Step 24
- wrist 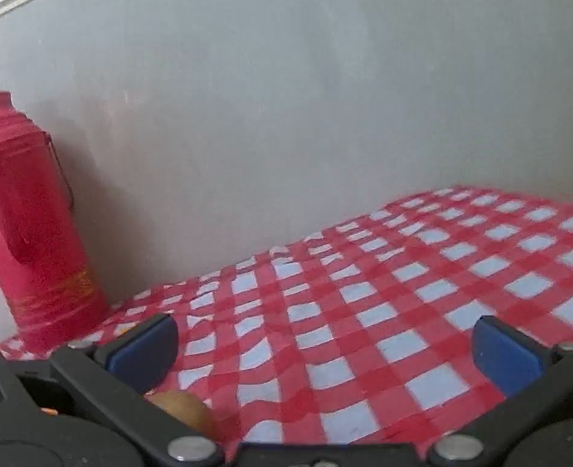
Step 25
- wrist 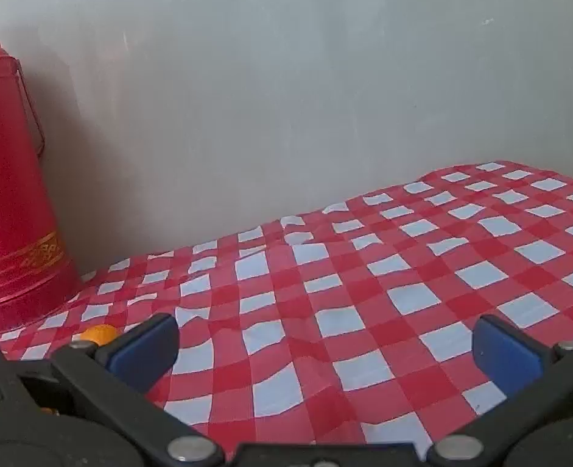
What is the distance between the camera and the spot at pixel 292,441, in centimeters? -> 21.1
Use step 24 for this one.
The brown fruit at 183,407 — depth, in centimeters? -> 25.4
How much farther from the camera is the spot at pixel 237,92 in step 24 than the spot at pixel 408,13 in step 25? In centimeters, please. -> 14.2
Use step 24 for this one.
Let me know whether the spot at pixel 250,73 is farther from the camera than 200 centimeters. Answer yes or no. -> No
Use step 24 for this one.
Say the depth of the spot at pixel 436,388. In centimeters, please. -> 24.5
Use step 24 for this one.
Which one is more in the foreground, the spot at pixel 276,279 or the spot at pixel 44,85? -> spot at pixel 276,279
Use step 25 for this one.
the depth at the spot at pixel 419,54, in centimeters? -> 54.9
